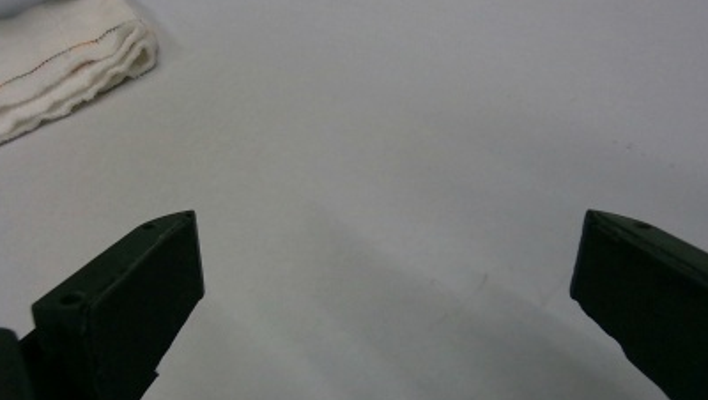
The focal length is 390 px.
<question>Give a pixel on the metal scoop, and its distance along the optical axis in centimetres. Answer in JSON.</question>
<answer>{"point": null, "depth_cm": null}</answer>
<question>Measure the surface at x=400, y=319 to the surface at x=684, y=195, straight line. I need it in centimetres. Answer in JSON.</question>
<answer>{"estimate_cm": 10.5}</answer>
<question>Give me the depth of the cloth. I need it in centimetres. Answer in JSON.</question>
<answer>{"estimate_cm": 23.6}</answer>
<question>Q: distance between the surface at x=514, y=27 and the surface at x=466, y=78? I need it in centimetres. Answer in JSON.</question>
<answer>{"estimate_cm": 4.7}</answer>
